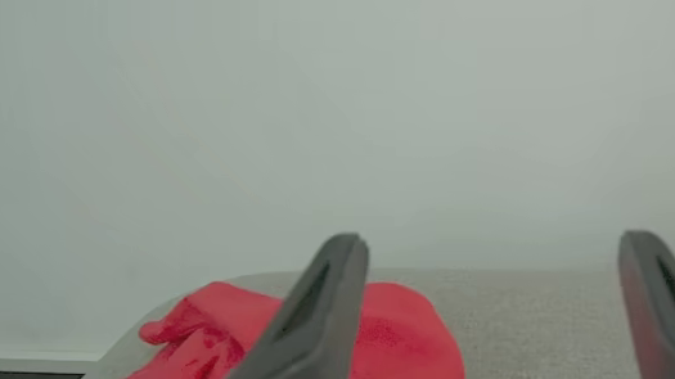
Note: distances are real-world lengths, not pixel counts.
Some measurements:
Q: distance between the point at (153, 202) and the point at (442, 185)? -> approximately 32.2 centimetres
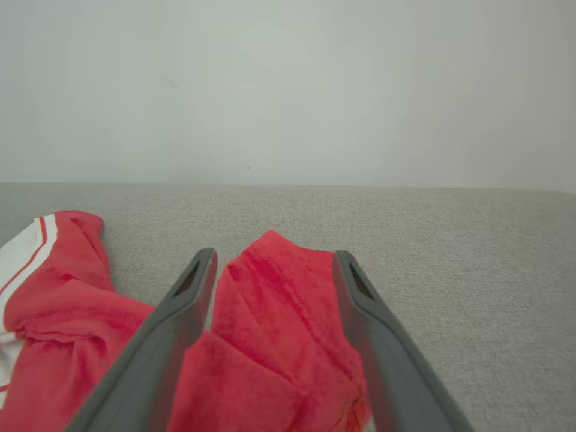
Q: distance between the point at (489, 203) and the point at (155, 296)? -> approximately 34.3 centimetres
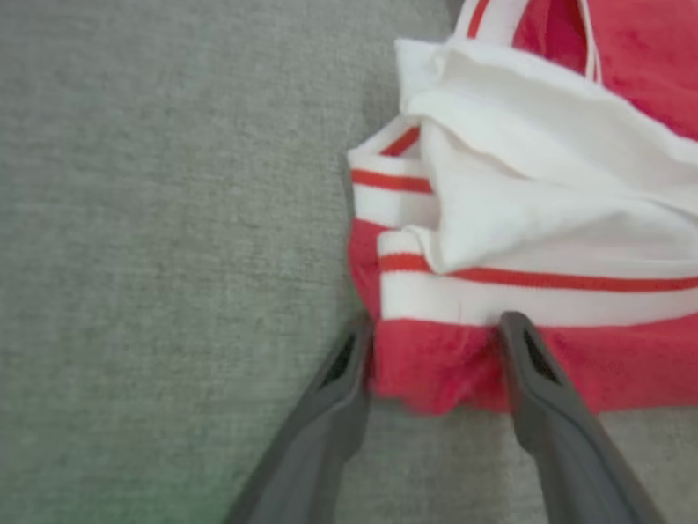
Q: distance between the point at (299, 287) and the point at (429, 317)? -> approximately 2.7 centimetres
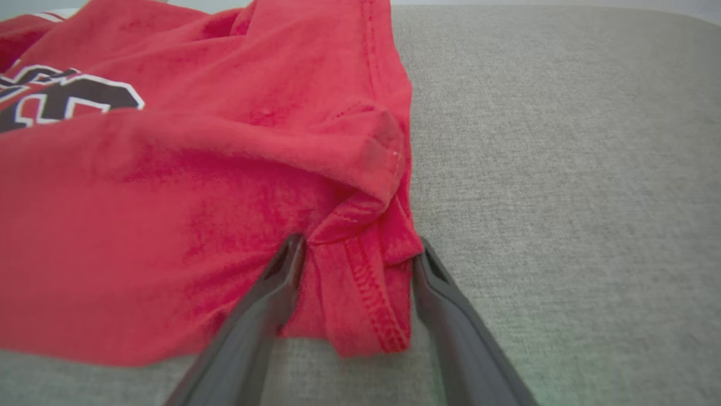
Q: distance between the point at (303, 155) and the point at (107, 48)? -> approximately 18.1 centimetres
